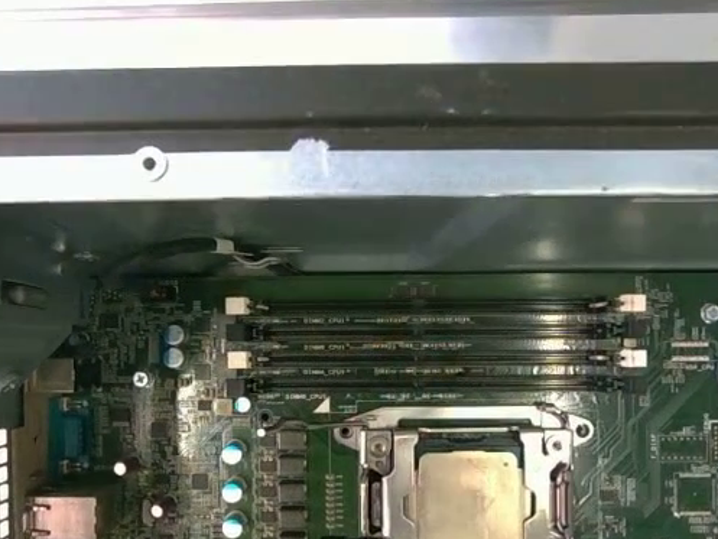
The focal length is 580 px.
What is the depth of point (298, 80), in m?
0.080
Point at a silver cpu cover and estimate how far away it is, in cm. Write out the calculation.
Position in the image: (467, 484)
Edge pixels: (361, 502), (572, 502)
Apparent size = 572 - 361 = 211 px
Physical size ≈ 8.2 cm
Depth = focal length · physical size / apparent size = 580 · 8.2 / 211 = 22.5 cm
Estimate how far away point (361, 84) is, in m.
0.080
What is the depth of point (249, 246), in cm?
19.6
